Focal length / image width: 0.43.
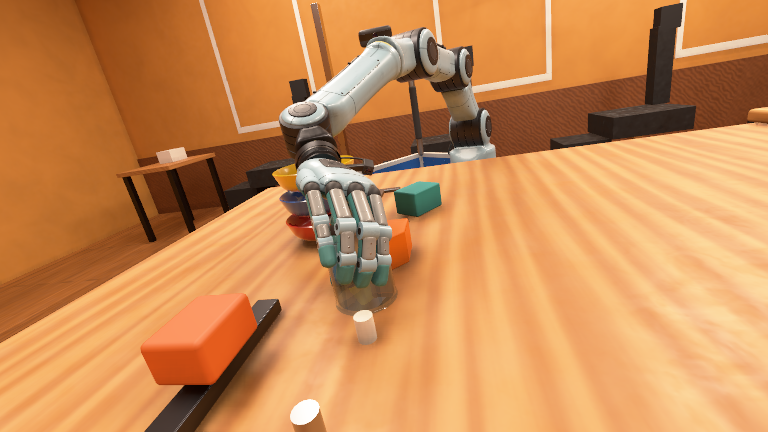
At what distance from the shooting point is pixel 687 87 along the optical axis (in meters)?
3.36

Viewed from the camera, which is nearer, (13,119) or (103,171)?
(13,119)

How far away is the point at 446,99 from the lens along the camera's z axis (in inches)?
42.96

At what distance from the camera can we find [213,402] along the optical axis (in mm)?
307

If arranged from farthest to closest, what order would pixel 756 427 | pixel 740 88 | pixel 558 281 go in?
1. pixel 740 88
2. pixel 558 281
3. pixel 756 427

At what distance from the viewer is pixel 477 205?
0.69m

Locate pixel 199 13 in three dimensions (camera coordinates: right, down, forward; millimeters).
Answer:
(-2055, -2255, 3842)

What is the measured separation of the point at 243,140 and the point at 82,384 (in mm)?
4309

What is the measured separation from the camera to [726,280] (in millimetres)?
351

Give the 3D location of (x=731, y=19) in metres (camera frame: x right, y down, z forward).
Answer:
(3.167, -1.791, 3.144)

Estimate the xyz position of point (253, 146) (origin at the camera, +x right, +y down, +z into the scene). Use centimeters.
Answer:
(-161.3, -85.9, 426.5)

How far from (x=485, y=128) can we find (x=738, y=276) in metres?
0.89

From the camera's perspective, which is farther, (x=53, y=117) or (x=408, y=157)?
(x=53, y=117)

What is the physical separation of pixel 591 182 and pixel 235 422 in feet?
2.39

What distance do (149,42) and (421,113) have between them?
3.29 m

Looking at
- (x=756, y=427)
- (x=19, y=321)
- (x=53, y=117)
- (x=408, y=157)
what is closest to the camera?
(x=756, y=427)

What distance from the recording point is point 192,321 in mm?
311

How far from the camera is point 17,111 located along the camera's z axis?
335.7cm

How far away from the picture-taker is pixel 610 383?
262 millimetres

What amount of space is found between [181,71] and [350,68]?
441.6 cm

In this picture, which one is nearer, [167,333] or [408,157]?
[167,333]

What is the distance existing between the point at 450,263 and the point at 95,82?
5.38 metres

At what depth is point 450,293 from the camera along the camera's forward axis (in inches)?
16.23
